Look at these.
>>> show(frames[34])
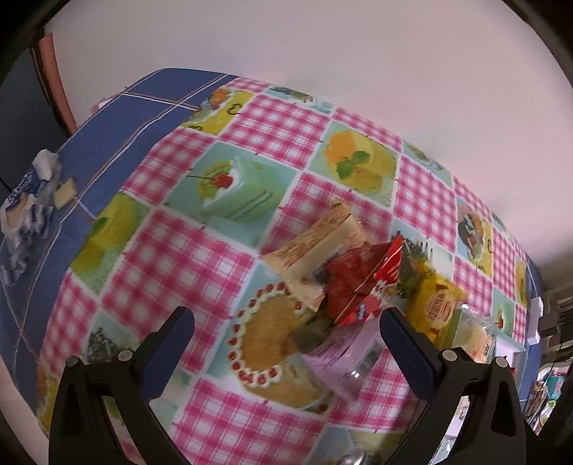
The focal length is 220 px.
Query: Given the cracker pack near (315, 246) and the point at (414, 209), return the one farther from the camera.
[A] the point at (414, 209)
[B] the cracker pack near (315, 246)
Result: [A] the point at (414, 209)
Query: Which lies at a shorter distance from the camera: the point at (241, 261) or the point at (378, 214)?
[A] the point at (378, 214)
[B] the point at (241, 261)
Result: [B] the point at (241, 261)
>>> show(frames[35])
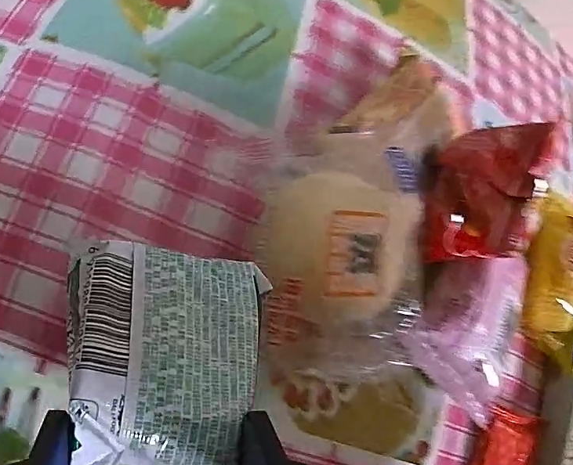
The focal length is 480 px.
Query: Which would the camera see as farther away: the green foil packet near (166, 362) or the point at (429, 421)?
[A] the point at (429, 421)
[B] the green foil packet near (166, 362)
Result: [A] the point at (429, 421)
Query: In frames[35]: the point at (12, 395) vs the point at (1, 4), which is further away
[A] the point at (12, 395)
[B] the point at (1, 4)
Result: [B] the point at (1, 4)
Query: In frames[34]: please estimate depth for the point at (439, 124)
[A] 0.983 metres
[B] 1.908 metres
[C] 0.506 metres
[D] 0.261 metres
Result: [D] 0.261 metres
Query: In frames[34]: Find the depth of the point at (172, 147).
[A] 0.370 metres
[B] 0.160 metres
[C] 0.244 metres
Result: [C] 0.244 metres
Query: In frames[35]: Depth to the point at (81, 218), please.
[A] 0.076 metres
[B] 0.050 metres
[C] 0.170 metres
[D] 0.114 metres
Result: [C] 0.170 metres
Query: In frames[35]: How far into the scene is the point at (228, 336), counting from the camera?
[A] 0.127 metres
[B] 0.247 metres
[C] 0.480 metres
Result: [A] 0.127 metres
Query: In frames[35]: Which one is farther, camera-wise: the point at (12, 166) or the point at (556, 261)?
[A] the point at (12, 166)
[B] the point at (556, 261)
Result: [B] the point at (556, 261)
